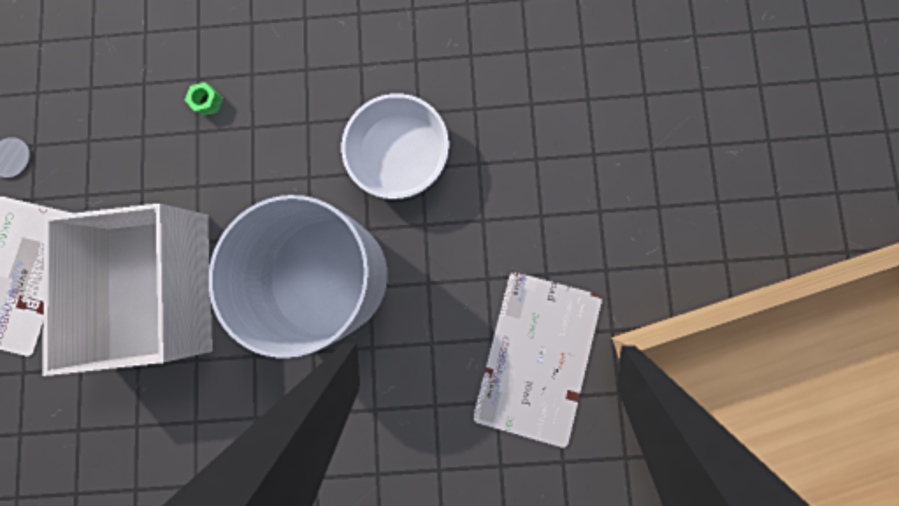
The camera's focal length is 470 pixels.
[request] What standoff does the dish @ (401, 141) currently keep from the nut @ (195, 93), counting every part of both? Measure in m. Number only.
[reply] 0.088
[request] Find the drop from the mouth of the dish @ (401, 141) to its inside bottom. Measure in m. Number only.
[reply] 0.014
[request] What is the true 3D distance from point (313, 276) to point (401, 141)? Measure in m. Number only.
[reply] 0.094
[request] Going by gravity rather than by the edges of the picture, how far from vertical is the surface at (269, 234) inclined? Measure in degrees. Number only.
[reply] 5
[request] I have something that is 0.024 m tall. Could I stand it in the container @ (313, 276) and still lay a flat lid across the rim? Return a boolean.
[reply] true
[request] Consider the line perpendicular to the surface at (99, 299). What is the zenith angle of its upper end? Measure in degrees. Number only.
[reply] 89
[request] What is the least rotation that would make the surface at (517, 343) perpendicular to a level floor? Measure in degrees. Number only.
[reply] 90
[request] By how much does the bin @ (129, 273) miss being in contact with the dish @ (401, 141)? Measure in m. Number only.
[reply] 0.092
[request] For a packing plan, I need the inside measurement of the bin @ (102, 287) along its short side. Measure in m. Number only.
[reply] 0.057
